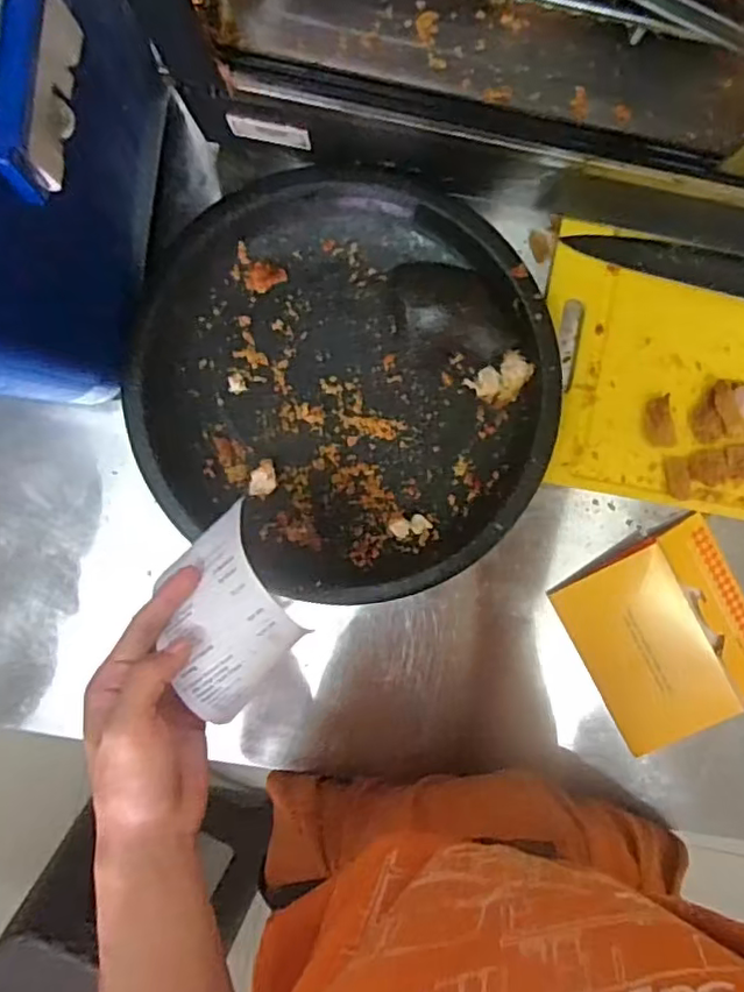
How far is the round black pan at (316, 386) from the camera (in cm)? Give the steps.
Endpoints: (123, 386), (562, 386)
True span ≈ 36.7 cm
Span in the image = 562 − 123 = 439 px
Focal length ≈ 680 px
Depth = focal length × true span / span in the image = 680 × 36.7 / 439 = 56.8 cm
